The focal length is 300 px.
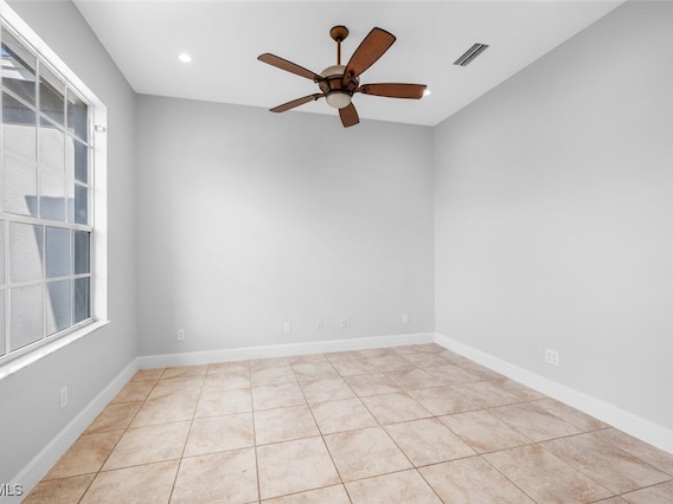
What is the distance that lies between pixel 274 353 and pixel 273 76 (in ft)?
10.3

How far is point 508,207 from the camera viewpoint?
11.0ft

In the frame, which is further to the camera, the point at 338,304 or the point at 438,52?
the point at 338,304

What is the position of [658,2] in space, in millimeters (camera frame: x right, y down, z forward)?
(2148, -1673, 2170)

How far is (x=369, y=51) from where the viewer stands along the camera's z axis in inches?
73.3

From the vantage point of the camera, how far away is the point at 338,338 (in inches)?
159

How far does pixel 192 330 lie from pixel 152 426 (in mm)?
1335

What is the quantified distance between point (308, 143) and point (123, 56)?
6.69 feet

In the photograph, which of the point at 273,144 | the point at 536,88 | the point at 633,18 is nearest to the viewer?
the point at 633,18

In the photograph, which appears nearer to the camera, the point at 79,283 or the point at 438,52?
the point at 79,283

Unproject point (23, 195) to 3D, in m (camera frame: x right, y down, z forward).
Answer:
(-1.84, -0.33, 1.68)

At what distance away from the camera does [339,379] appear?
10.4 ft

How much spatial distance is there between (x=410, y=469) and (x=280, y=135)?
3.57 m

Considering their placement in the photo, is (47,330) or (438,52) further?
(438,52)

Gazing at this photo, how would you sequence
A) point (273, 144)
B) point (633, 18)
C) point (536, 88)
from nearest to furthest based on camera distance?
point (633, 18), point (536, 88), point (273, 144)

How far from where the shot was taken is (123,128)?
296 centimetres

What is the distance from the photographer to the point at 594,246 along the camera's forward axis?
2571mm

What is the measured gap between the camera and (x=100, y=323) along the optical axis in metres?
2.45

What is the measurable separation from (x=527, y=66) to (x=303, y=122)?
242cm

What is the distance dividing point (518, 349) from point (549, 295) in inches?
26.4

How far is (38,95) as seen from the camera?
182 cm

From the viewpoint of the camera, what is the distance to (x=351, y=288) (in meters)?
4.10

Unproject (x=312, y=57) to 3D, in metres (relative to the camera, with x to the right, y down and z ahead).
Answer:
(-0.23, -1.76, 2.74)
